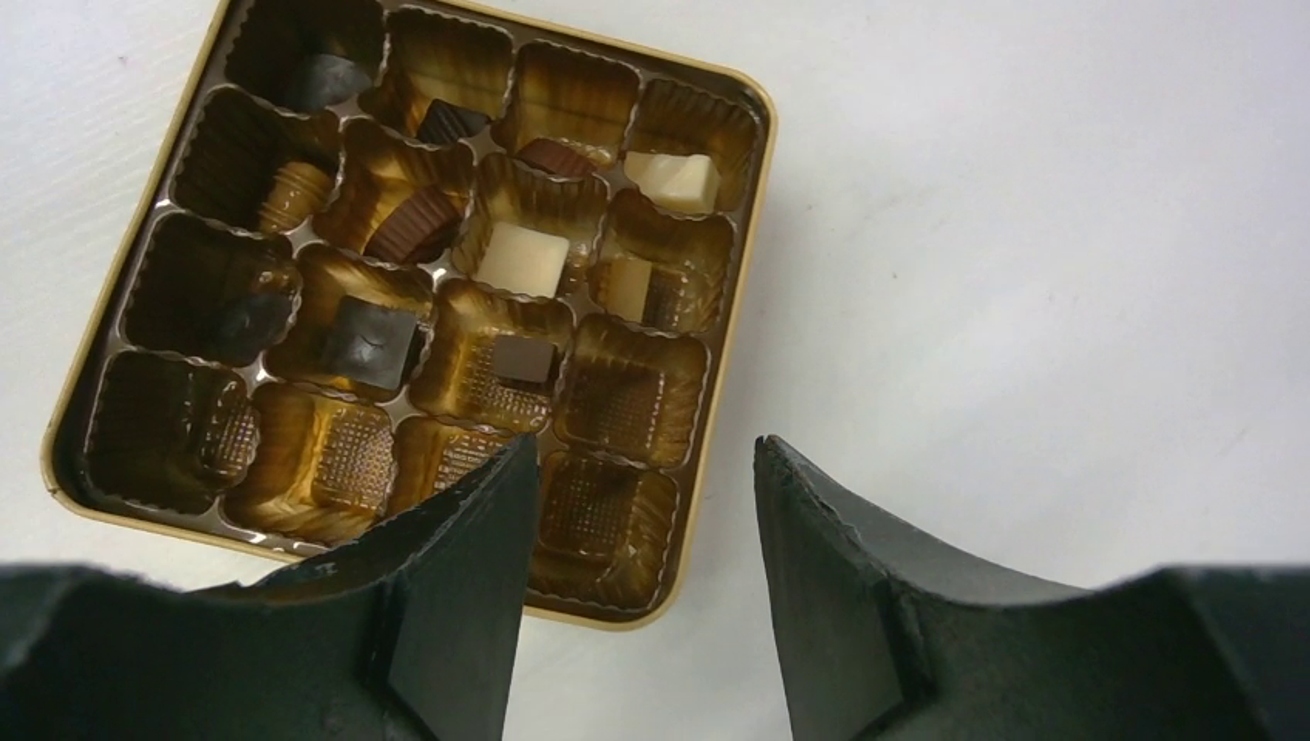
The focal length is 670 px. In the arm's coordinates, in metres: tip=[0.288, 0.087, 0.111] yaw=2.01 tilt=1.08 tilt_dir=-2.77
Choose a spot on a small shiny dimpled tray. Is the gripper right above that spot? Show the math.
Small shiny dimpled tray: at (479, 240)
Going straight down, the gripper lands at: (619, 466)
Gap right in the picture ~ -0.048 m
Gap up in the picture ~ 0.074 m
Picture right, in the arm's axes = (cos(yaw), sin(yaw)) = (cos(2.01), sin(2.01)) = (-0.425, 0.905)
Picture up, in the arm's axes = (-sin(yaw), cos(yaw)) = (-0.905, -0.425)
Move = gap right * picture right + gap up * picture up = -0.048 * (-0.425, 0.905) + 0.074 * (-0.905, -0.425) = (-0.047, -0.075) m
New position = tip + move = (0.288, 0.087) + (-0.047, -0.075) = (0.241, 0.012) m
Length of the move = sqrt((-0.047)**2 + (-0.075)**2) = 0.089 m
Lined up (within 0.02 m)? 0.089 >= 0.02, so no
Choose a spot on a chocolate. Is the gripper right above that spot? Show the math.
Chocolate: at (543, 153)
Going straight down, the gripper lands at: (619, 466)
Gap right in the picture ~ -0.029 m
Gap up in the picture ~ 0.108 m
Picture right, in the arm's axes = (cos(yaw), sin(yaw)) = (cos(2.01), sin(2.01)) = (-0.425, 0.905)
Picture up, in the arm's axes = (-sin(yaw), cos(yaw)) = (-0.905, -0.425)
Move = gap right * picture right + gap up * picture up = -0.029 * (-0.425, 0.905) + 0.108 * (-0.905, -0.425) = (-0.085, -0.072) m
New position = tip + move = (0.288, 0.087) + (-0.085, -0.072) = (0.203, 0.015) m
Length of the move = sqrt((-0.085)**2 + (-0.072)**2) = 0.111 m
Lined up (within 0.02 m)? 0.111 >= 0.02, so no
